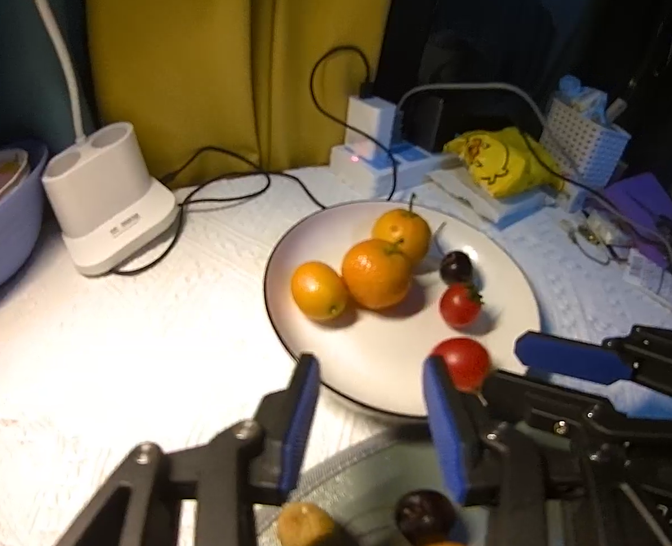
distance camera the surface at (x=243, y=354)
(Unit: centimeters) Answer: 19.5 centimetres
What's the depth to the surface at (x=152, y=431)? (Unit: centimeters) Answer: 15.1 centimetres
I'd like the distance from the camera to the surface at (x=212, y=413). (Unit: centimeters) Answer: 16.6 centimetres
